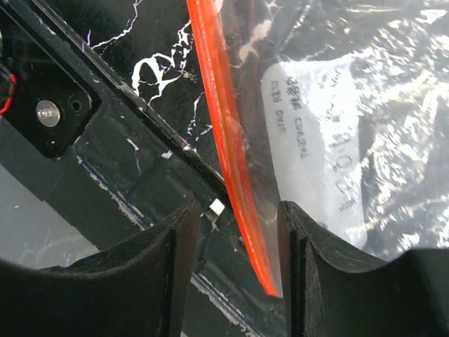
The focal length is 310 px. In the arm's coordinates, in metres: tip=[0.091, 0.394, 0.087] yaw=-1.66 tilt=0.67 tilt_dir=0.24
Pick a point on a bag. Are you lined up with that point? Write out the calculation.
Bag: at (379, 98)
Where the gripper would land if lowered straight down: (263, 172)
Offset right in the picture ≈ 0.071 m
Offset up in the picture ≈ 0.051 m
Picture right, in the arm's axes = (cos(yaw), sin(yaw)) = (cos(-1.66), sin(-1.66)) = (-0.089, -0.996)
Picture up, in the arm's axes = (-sin(yaw), cos(yaw)) = (0.996, -0.089)
Move = offset right × picture right + offset up × picture up = 0.071 × (-0.089, -0.996) + 0.051 × (0.996, -0.089) = (0.044, -0.075) m
New position = tip + move = (0.091, 0.394) + (0.044, -0.075) = (0.135, 0.319) m
Distance to move = √(0.044² + (-0.075)²) = 0.087 m
Lined up (within 0.02 m)? 0.087 ≥ 0.02, so no
